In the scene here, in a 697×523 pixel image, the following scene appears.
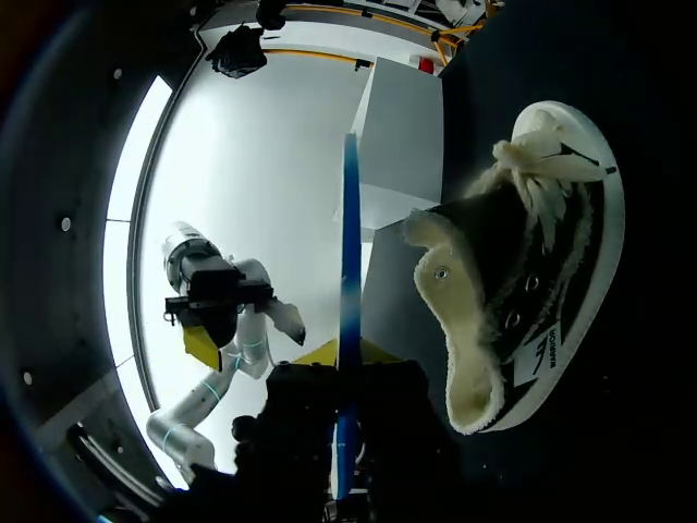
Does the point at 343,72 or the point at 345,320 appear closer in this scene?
the point at 345,320

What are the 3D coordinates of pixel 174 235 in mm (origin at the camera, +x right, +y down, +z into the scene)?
(-277, -38, 286)

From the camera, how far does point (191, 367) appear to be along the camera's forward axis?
1.47m

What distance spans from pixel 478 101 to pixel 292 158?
146.5cm

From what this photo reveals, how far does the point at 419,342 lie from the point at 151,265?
2.05m

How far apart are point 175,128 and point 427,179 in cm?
215.8

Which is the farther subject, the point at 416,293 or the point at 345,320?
the point at 416,293

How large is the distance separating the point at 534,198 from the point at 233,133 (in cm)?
188.7

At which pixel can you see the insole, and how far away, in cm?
(349,218), 10.2 cm

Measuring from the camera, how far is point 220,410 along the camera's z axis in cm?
139.1

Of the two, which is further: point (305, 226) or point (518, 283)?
point (305, 226)

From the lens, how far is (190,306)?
0.645ft

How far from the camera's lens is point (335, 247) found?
5.192 ft

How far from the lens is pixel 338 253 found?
159.0 centimetres

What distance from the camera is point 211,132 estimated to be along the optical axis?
137.0cm

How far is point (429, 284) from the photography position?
0.14 metres

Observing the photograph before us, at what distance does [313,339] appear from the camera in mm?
1611

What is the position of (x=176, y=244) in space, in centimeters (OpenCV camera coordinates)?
(-24.9, -2.2, 26.2)
